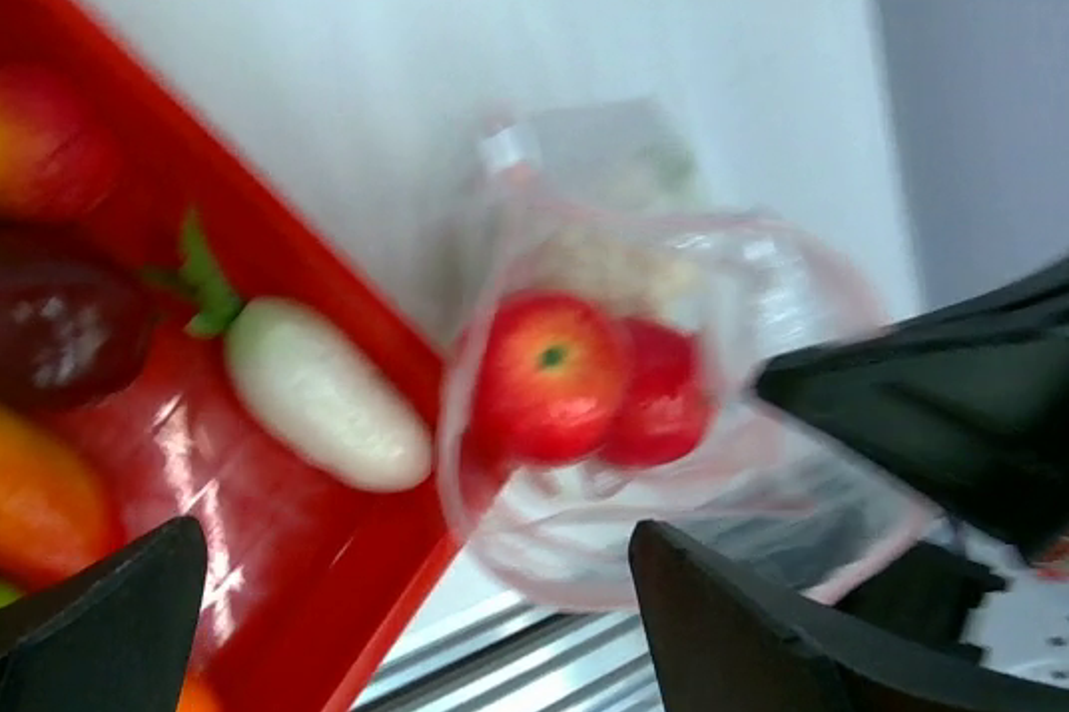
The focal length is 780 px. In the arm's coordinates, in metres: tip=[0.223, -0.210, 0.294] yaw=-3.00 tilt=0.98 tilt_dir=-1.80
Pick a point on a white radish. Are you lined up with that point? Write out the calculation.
White radish: at (322, 399)
Spot straight below the gripper: (168, 484)
Gap right in the picture ≈ 0.061 m
Gap up in the picture ≈ 0.042 m
Picture right, in the arm's axes = (cos(yaw), sin(yaw)) = (cos(-3.00), sin(-3.00)) = (-0.990, -0.141)
Picture up, in the arm's axes = (-sin(yaw), cos(yaw)) = (0.141, -0.990)
Move = gap right × picture right + gap up × picture up = 0.061 × (-0.990, -0.141) + 0.042 × (0.141, -0.990) = (-0.054, -0.050) m
Target = tip + move = (0.223, -0.210) + (-0.054, -0.050) = (0.169, -0.260) m
Length of the move = √((-0.054)² + (-0.050)²) = 0.074 m
Lined up (within 0.02 m)? 0.074 ≥ 0.02, so no
